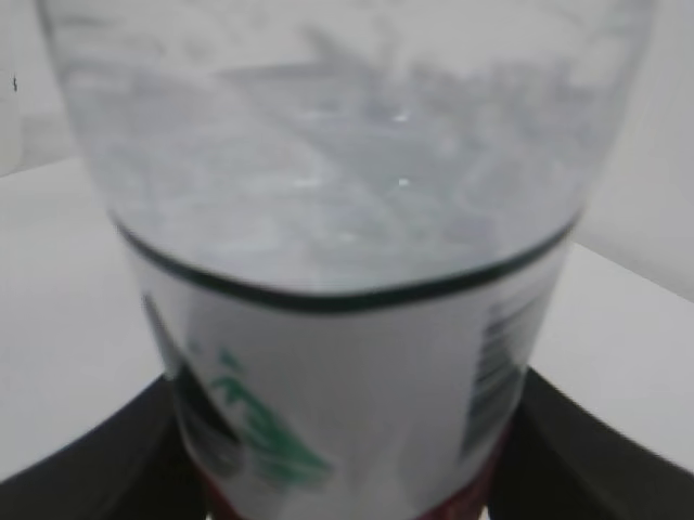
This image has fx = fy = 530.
- measured depth of point [107, 385]: 10 inches.
- point [562, 261] depth estimate: 14 inches.
- point [45, 241] camera distance: 13 inches.
- estimated depth of point [622, 281]: 14 inches.
